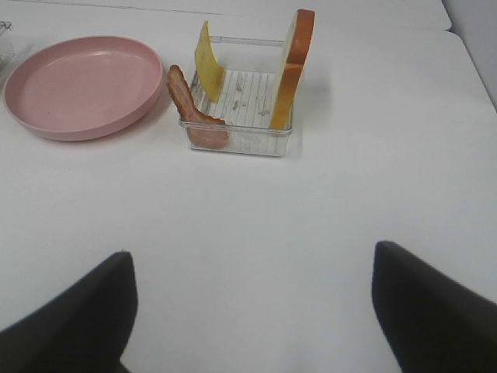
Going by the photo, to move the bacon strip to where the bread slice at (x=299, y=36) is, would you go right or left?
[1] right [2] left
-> [1]
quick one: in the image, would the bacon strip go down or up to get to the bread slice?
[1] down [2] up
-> [2]
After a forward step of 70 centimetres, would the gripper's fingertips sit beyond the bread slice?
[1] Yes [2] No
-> [1]
